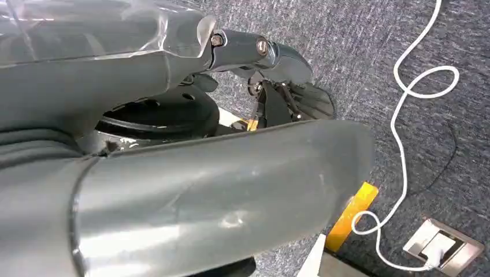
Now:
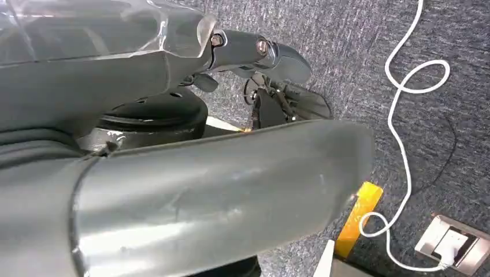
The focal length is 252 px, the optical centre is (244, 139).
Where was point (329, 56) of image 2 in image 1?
[338, 53]
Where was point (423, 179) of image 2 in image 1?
[419, 183]
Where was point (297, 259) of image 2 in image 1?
[287, 250]
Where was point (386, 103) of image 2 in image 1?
[391, 105]
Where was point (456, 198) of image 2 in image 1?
[449, 203]
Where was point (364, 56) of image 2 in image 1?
[374, 55]
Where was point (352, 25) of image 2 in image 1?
[365, 23]
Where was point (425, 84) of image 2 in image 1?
[432, 89]
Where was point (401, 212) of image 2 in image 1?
[394, 213]
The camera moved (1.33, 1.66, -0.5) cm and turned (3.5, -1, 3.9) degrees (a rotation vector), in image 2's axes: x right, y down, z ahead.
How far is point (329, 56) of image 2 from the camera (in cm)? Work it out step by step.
In image 1: (338, 53)
Lens distortion: small
Corrected for the turn = (338, 53) rotated by (-3.5, 1, -3.9) degrees = (336, 63)
Disparity in x = 336 - 329 = 7 px, too small to triangulate
Depth ≈ 59.8 cm
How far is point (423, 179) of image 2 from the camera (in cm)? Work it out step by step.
In image 1: (419, 183)
Lens distortion: small
Corrected for the turn = (419, 183) rotated by (-3.5, 1, -3.9) degrees = (431, 187)
Disparity in x = 431 - 423 = 8 px, too small to triangulate
Depth ≈ 56.9 cm
